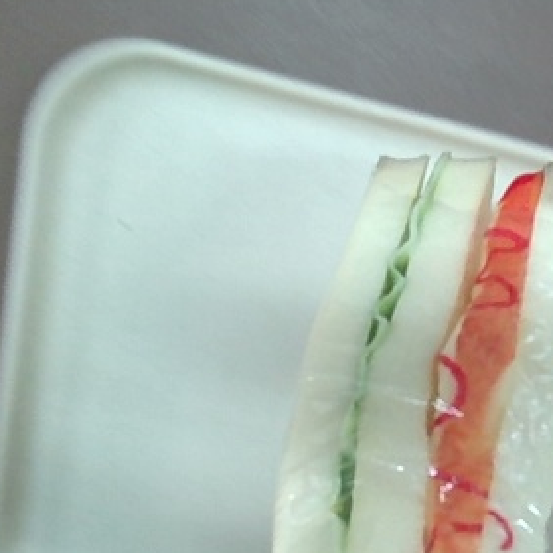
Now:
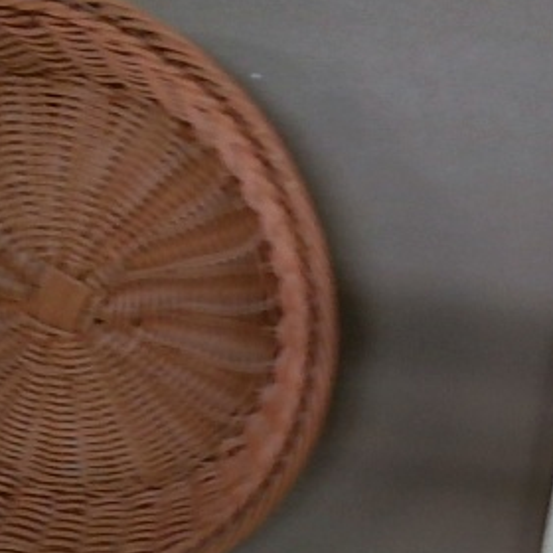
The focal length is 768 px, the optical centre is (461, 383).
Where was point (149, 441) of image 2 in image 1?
out of view
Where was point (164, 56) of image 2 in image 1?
out of view
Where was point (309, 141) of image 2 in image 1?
out of view
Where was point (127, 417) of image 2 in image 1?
out of view
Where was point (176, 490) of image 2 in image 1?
out of view
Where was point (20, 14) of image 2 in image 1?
out of view
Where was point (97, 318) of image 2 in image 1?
out of view
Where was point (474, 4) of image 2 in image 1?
out of view
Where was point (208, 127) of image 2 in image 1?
out of view
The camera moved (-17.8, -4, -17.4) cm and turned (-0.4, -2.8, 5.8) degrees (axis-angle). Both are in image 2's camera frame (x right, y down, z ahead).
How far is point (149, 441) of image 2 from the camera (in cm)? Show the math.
Match in image 1: out of view, so can't triangulate
Depth by eye ≈ 41.3 cm
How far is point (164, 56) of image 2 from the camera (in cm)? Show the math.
Match in image 1: out of view, so can't triangulate
Depth by eye ≈ 32.0 cm
